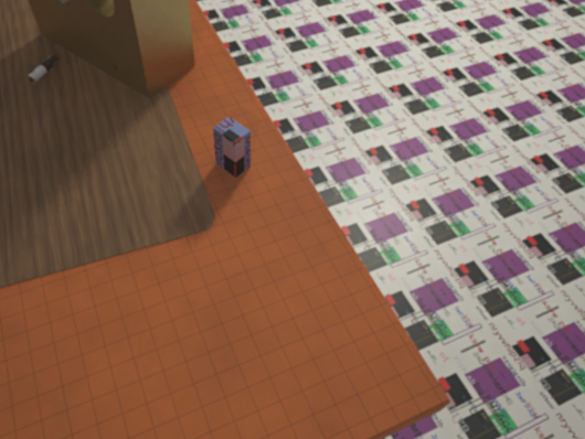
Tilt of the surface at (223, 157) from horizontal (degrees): 90 deg
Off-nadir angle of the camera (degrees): 35 deg
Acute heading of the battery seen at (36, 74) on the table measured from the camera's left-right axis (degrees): 69 deg
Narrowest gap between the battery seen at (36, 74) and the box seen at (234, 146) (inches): 9.5 inches
